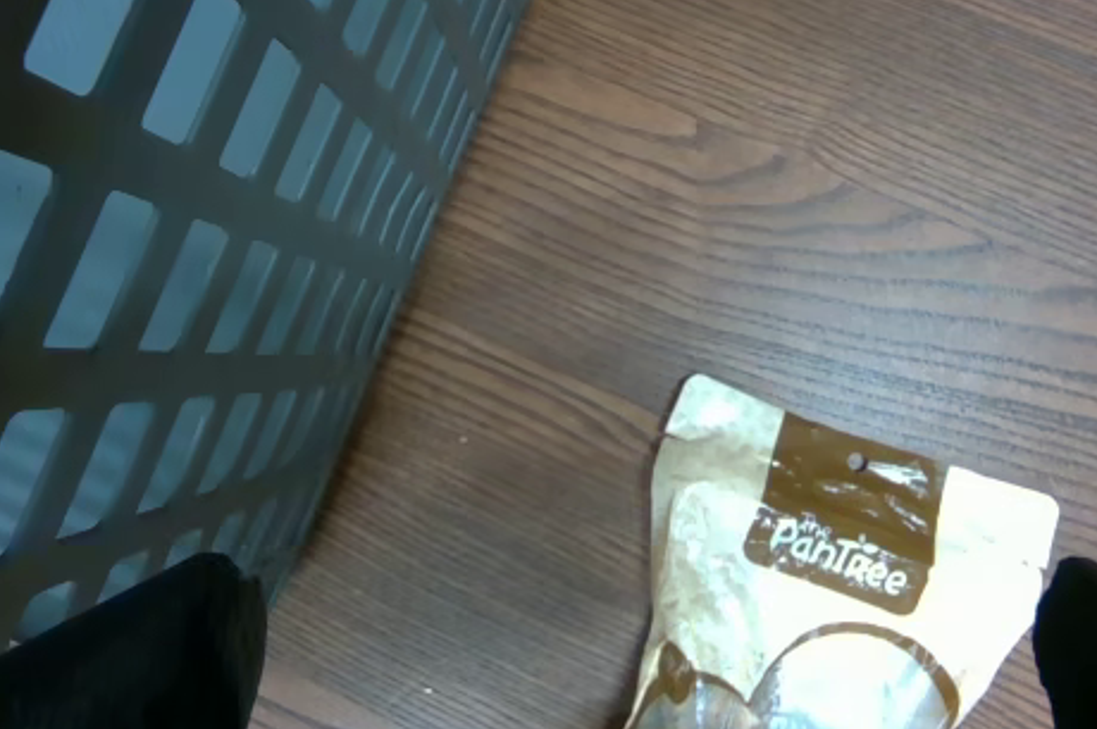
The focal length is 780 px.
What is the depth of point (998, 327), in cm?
32.4
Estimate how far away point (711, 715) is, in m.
0.286
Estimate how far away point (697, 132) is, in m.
0.335
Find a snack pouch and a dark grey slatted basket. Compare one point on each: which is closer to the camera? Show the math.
Snack pouch: at (850, 556), depth: about 30.0 cm
Dark grey slatted basket: at (177, 75), depth: about 12.3 cm
Compare the depths: 12.3 < 30.0
Closer: dark grey slatted basket
